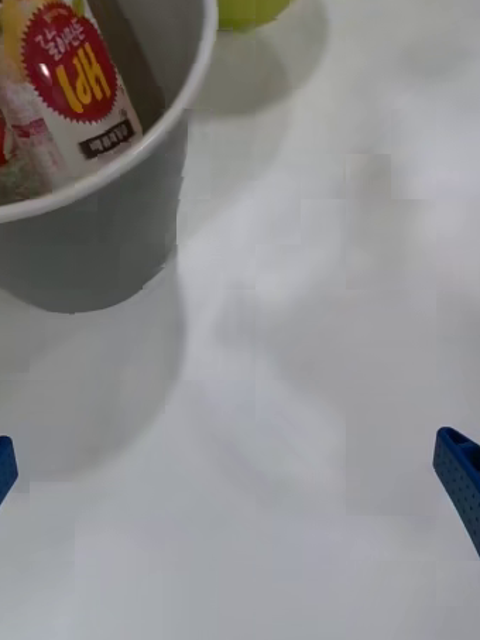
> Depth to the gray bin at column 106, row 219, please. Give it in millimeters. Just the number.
258
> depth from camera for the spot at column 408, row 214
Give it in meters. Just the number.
0.467
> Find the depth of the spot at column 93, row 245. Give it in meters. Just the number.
0.282
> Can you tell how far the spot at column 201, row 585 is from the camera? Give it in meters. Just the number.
0.388
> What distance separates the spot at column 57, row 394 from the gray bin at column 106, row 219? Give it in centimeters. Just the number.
19.9
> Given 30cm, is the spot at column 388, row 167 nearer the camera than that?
no
